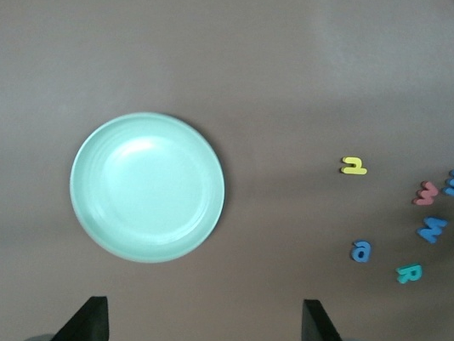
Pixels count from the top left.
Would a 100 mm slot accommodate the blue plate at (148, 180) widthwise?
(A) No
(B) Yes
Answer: A
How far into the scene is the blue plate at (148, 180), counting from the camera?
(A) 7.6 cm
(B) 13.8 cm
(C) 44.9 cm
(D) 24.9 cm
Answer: C
